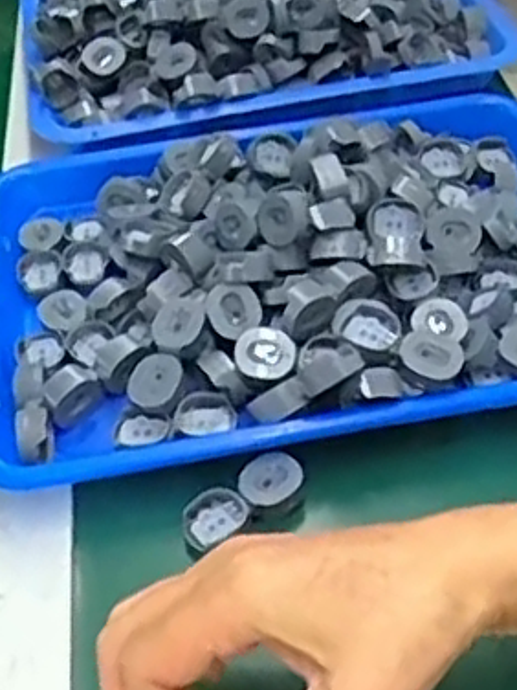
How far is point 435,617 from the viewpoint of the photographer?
0.327 metres

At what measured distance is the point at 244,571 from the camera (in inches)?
12.95

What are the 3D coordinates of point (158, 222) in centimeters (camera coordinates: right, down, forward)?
(-5.3, -6.5, 54.5)

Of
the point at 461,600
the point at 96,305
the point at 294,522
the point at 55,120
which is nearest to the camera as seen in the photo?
the point at 461,600

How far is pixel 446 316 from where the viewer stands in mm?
495

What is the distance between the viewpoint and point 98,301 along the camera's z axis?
0.533 meters

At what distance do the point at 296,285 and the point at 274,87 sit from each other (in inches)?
8.36

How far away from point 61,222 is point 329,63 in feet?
0.652

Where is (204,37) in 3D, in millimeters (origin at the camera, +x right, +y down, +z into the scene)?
(-36, -205, 676)

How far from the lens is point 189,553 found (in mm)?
446

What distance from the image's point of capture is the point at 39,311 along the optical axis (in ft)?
1.788

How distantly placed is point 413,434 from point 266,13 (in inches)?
11.89

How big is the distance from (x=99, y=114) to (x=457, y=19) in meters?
0.256

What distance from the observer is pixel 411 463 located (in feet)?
1.554

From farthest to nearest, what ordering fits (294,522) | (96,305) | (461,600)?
(96,305) → (294,522) → (461,600)

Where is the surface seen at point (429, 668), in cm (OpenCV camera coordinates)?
(5.3, 10.0, 32.3)

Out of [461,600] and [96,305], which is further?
[96,305]

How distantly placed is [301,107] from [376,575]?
37.6 cm

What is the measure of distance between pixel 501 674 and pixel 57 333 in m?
0.271

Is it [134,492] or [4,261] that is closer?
[134,492]

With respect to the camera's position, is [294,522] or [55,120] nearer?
[294,522]

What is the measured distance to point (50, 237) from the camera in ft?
1.928

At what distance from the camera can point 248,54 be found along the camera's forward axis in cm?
66.4
